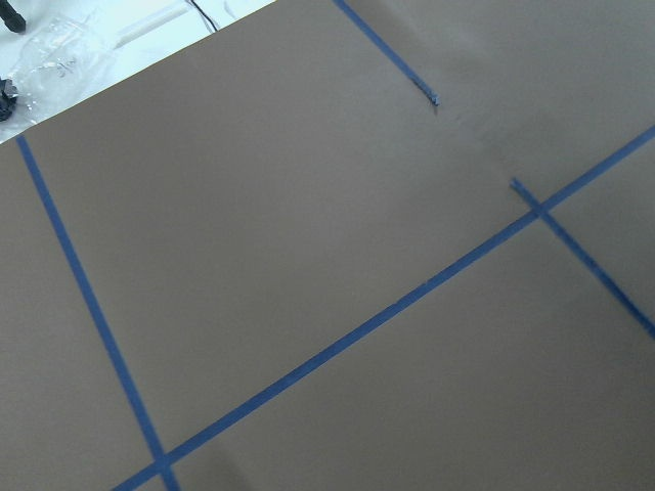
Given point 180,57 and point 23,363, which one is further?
point 180,57

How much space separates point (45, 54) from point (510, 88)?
2.487ft

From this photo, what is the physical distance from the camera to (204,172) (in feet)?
1.576

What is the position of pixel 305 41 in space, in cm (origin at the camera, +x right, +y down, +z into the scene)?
(-2.6, -23.9, 54.9)

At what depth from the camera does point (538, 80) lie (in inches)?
20.60

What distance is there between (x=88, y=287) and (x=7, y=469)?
6.11 inches

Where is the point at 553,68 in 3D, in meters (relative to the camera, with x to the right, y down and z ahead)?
(0.251, -0.202, 0.530)

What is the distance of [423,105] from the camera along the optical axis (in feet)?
1.677

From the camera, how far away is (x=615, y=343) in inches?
16.09

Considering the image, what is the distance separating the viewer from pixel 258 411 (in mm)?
390

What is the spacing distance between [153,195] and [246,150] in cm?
10.3

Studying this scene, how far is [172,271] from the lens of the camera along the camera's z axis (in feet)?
1.440

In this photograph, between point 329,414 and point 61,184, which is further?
point 61,184

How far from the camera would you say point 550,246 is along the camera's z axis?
44.6 cm

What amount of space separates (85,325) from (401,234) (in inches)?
11.69

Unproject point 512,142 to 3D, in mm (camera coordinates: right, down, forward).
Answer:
(190, -109, 491)

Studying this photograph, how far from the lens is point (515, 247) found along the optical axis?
0.446 m

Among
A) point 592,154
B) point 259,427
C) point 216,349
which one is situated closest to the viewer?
point 259,427

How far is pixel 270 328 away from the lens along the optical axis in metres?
0.417

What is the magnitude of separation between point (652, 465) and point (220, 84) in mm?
536

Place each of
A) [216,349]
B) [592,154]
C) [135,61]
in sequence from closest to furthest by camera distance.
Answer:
[216,349] < [592,154] < [135,61]

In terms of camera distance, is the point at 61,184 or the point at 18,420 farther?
the point at 61,184

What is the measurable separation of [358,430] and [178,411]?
148 millimetres
